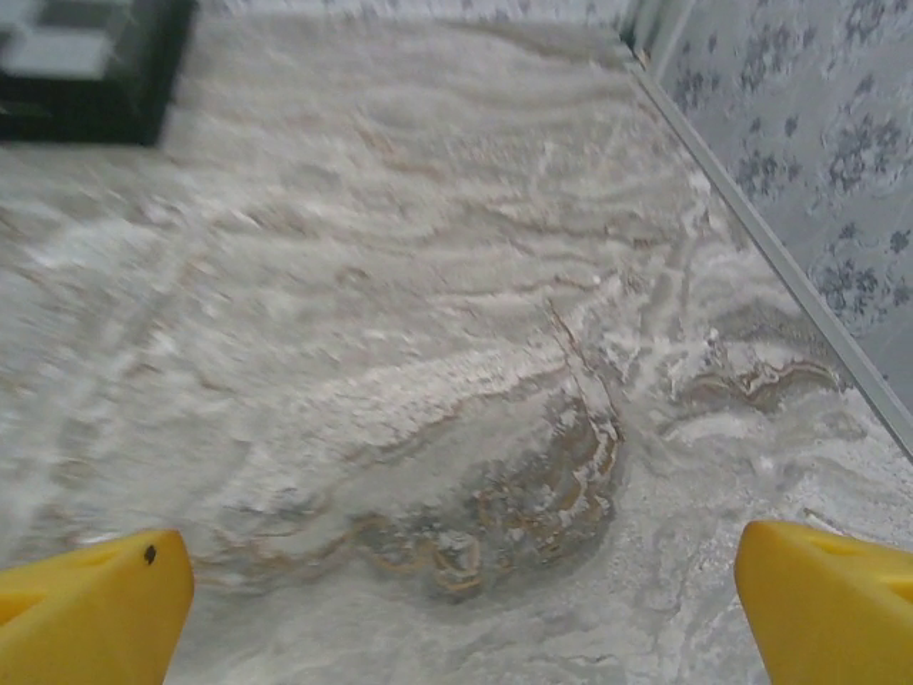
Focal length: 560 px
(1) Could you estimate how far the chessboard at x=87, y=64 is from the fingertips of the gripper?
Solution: 31.0 centimeters.
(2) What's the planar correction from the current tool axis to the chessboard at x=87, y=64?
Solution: Left by 18.4 centimeters / up by 8.0 centimeters.
